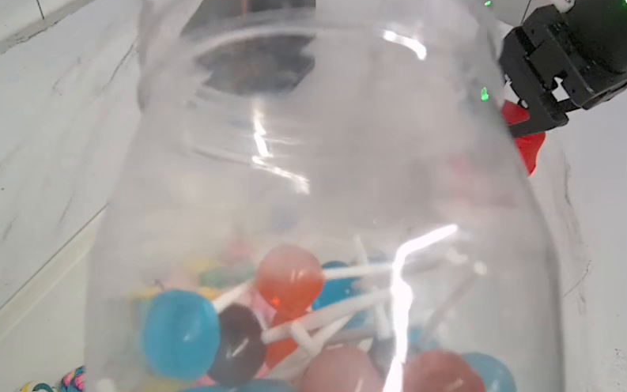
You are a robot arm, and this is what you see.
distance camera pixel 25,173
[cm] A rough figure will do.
44 centimeters
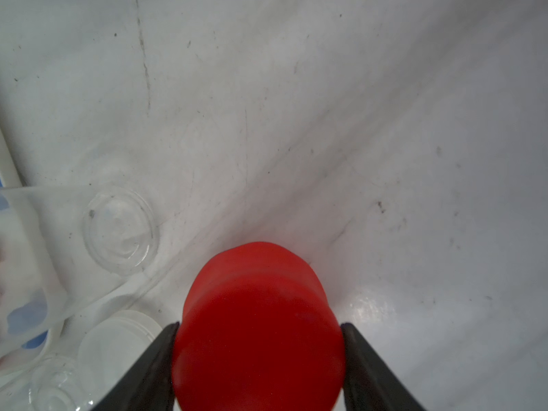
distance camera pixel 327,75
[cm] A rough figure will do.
11 centimeters
